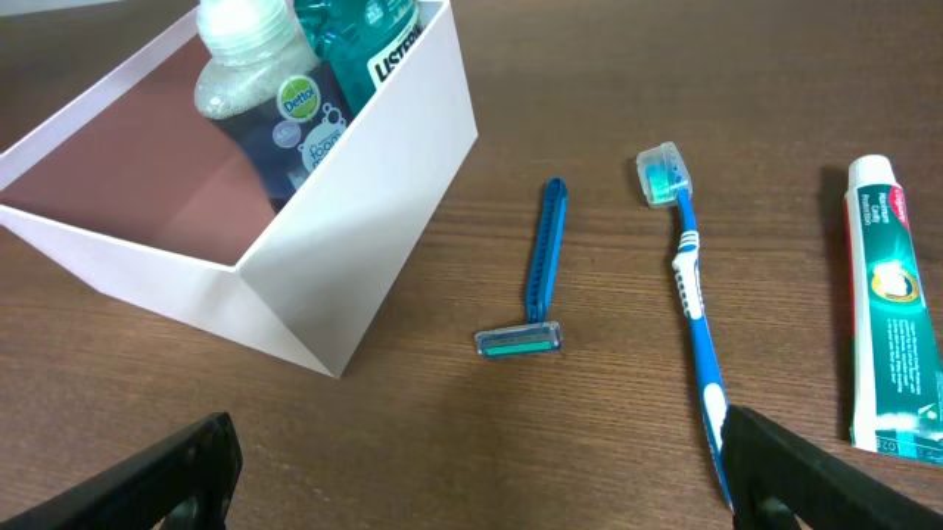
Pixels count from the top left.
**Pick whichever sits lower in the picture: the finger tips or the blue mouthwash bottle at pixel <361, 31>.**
the finger tips

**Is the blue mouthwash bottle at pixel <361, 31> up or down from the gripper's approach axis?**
up

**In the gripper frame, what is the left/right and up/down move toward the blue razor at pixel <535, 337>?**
0.03 metres right, 0.05 metres down

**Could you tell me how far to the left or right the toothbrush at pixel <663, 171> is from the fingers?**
0.11 metres right

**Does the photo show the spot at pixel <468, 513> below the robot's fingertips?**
yes

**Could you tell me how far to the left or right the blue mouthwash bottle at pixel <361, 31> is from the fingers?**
0.05 metres left

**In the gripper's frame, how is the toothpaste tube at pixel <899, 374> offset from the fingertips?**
0.16 metres right, 0.04 metres down, 0.07 metres forward

